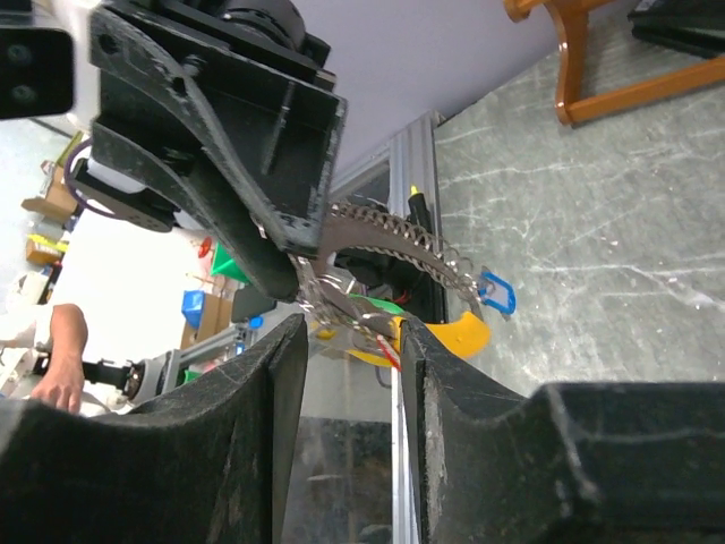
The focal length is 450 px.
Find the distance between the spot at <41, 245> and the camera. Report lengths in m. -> 2.519
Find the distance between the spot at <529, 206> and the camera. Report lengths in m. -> 0.549
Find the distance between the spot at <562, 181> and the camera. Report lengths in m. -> 0.528
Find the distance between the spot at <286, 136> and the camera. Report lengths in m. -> 0.179
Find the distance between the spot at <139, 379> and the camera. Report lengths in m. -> 1.039
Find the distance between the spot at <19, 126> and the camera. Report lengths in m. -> 2.688
